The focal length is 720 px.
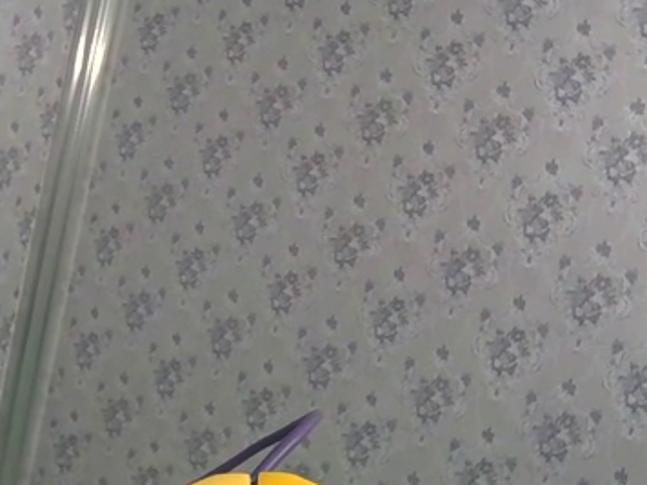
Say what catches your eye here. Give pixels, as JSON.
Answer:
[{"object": "thin blue cable", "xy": [282, 440]}]

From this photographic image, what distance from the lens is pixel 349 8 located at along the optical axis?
75.3 cm

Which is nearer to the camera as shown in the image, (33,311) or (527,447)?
(527,447)

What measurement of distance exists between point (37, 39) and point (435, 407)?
583mm

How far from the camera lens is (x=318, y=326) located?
0.75 m

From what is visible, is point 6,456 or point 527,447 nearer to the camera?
point 527,447

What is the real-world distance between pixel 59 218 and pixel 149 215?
11.6 centimetres

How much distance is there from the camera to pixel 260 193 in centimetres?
77.7

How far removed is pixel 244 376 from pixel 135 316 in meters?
0.15

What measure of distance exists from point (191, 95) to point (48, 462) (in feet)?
1.59

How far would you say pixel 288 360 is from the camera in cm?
76.1

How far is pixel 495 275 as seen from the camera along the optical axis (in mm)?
700

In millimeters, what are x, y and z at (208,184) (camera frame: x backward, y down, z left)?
(-797, -65, 131)

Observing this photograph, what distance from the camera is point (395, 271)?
729 mm

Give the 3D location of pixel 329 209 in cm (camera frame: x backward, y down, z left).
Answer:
(-75.2, -3.4, -0.5)

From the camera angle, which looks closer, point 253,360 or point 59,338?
point 253,360

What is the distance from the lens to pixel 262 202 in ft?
2.55

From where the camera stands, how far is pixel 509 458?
0.69 metres
